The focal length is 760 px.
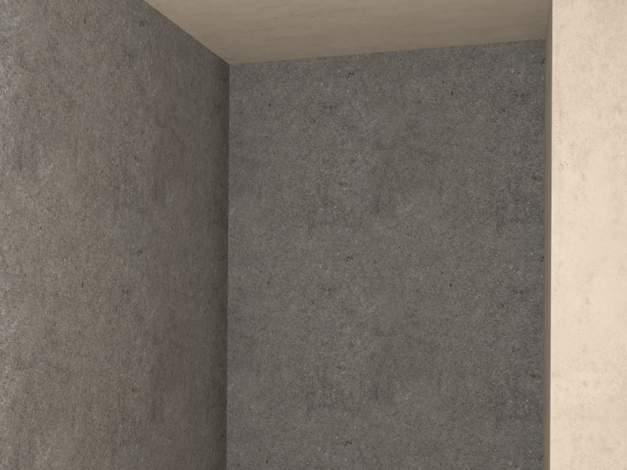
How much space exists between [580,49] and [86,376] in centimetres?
233

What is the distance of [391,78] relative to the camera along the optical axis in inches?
163

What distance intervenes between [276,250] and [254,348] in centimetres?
57

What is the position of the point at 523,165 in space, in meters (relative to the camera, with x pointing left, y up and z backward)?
(-1.06, 0.35, -3.94)

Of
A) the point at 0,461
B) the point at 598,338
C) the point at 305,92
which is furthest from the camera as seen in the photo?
the point at 305,92

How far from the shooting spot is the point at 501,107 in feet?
13.1

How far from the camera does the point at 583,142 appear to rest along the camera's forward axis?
3111 mm

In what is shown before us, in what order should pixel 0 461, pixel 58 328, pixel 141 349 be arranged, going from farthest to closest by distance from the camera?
pixel 141 349 → pixel 58 328 → pixel 0 461

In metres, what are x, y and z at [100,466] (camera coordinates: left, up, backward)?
(0.84, -0.92, -2.93)

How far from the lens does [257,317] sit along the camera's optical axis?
4256 mm

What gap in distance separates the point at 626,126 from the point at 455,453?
1848 mm

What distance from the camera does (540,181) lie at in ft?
12.9

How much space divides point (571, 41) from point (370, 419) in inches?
83.4

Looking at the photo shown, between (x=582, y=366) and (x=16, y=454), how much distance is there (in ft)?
7.06

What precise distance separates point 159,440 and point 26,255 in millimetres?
1307

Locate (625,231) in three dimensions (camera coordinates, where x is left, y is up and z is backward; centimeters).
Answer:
(-122, 1, -305)

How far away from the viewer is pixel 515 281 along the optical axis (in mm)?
3919

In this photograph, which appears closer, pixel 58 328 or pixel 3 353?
pixel 3 353

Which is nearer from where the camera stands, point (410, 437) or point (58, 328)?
point (58, 328)

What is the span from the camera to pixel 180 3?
3411mm

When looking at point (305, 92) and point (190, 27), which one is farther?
point (305, 92)

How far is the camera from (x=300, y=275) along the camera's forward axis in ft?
13.8

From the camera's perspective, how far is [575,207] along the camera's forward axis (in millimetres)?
3106
